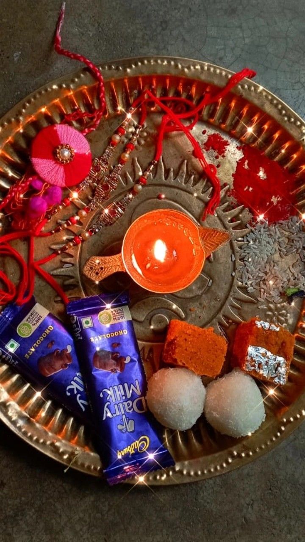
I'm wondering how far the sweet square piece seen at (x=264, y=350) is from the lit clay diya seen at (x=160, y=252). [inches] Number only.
3.7
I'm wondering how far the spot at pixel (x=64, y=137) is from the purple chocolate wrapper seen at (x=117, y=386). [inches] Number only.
6.6
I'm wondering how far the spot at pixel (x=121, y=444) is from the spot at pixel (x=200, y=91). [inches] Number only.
9.7
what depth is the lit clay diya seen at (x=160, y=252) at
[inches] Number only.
18.1
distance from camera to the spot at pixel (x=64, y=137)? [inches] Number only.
17.9
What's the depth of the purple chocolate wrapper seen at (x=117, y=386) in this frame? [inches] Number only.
17.6
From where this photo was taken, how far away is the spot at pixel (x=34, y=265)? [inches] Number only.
18.0
